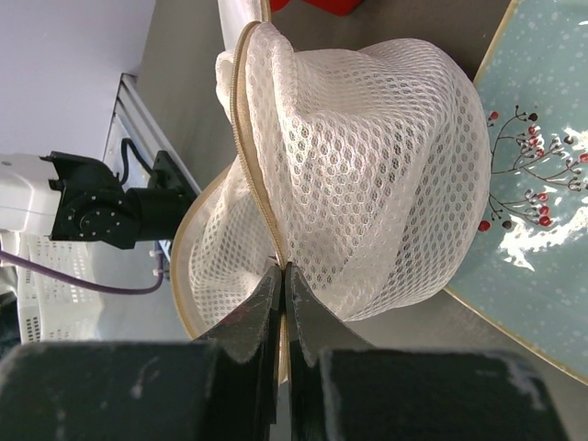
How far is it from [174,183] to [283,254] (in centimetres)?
35.0

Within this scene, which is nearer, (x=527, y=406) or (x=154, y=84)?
(x=527, y=406)

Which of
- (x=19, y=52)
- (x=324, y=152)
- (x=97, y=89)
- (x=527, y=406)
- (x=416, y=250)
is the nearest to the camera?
(x=527, y=406)

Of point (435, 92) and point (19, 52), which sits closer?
point (435, 92)

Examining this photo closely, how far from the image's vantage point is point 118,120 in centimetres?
61.7

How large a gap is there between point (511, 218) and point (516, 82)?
6.8 cm

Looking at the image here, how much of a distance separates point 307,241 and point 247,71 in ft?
0.232

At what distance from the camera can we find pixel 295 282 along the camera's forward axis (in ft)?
0.389

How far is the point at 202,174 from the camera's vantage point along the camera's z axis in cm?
42.6

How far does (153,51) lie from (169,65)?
0.060m

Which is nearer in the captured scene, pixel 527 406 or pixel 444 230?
pixel 527 406

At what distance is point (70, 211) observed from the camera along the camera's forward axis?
32.9 centimetres

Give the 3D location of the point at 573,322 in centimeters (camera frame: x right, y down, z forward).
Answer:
(12.9, 4.6, 16.4)

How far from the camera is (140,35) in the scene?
1.850ft

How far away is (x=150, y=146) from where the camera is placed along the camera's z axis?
525 millimetres

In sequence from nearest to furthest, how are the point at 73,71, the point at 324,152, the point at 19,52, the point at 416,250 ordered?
the point at 324,152
the point at 416,250
the point at 19,52
the point at 73,71

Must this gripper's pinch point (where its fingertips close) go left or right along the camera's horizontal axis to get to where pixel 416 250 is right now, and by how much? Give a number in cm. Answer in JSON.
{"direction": "right", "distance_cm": 6.1}

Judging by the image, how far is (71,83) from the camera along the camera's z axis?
1.849 ft

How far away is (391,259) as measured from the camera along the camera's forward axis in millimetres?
163

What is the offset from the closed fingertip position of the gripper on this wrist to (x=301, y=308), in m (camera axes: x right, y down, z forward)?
(0.006, 0.003, -0.052)

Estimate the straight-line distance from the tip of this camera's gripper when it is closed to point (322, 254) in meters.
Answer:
0.017

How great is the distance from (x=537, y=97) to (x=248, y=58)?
0.140 m

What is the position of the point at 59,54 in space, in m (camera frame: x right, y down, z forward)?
(-0.348, -0.250, 0.527)

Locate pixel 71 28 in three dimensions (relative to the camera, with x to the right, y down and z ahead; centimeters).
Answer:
(-32.0, -28.1, 51.1)

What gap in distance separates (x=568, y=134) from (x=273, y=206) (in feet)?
0.470

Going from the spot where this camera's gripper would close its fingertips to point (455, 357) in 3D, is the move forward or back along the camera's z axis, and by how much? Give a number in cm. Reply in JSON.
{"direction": "back", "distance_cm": 11.6}

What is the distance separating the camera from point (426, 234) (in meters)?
0.166
